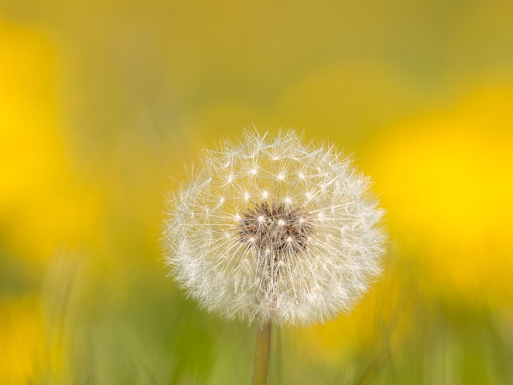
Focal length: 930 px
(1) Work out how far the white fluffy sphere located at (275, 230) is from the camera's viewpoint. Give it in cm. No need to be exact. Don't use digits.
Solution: nineteen centimetres
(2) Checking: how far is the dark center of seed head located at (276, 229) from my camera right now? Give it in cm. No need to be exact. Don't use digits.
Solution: nineteen centimetres
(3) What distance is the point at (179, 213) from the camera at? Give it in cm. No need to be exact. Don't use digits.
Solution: twenty centimetres
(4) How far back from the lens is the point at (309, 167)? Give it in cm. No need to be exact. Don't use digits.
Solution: twenty-one centimetres
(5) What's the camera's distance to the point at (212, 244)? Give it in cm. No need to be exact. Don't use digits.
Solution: twenty centimetres
